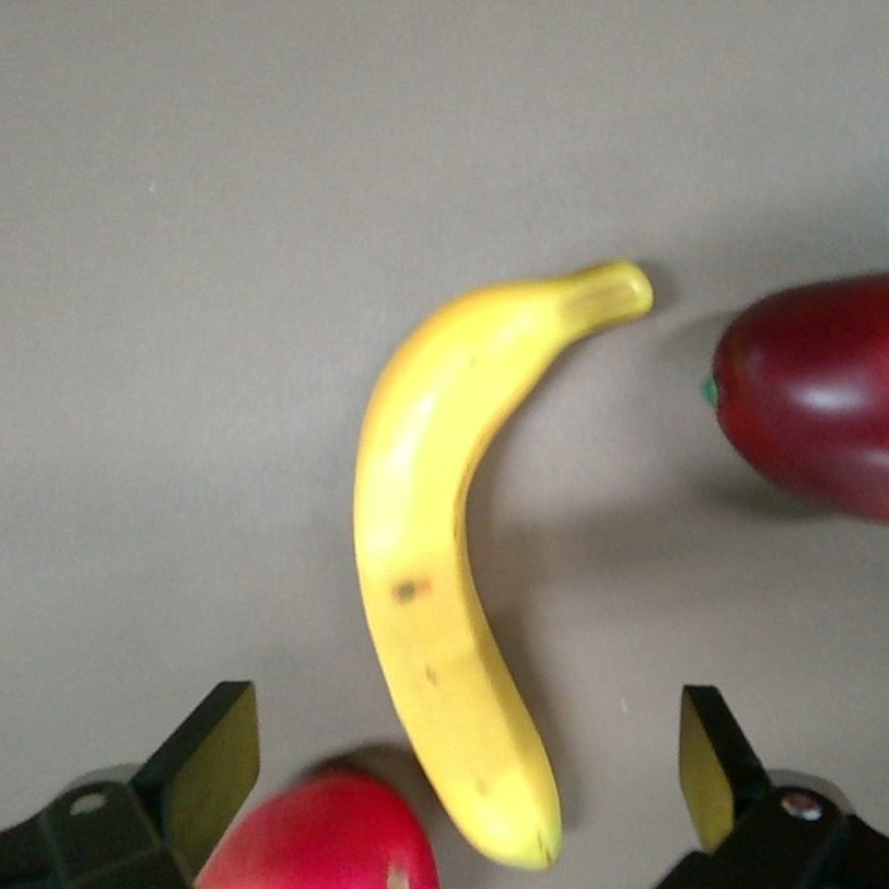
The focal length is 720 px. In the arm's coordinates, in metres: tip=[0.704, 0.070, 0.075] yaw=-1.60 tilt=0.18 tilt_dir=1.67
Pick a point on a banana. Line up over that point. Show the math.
Banana: pixel (434, 556)
Going straight down, the gripper lands at: (525, 611)
Offset right in the image ≈ -0.020 m
Offset up in the image ≈ 0.027 m
Image right, in the arm's axes = (cos(yaw), sin(yaw)) = (cos(-1.60), sin(-1.60)) = (-0.029, -1.000)
Image up, in the arm's axes = (-sin(yaw), cos(yaw)) = (1.000, -0.029)
Move = offset right × image right + offset up × image up = -0.020 × (-0.029, -1.000) + 0.027 × (1.000, -0.029) = (0.028, 0.019) m
New position = tip + move = (0.704, 0.070) + (0.028, 0.019) = (0.732, 0.089) m
Length of the move = √(0.028² + 0.019²) = 0.034 m
Lined up before the move (within 0.02 m)? 0.034 ≥ 0.02, so no
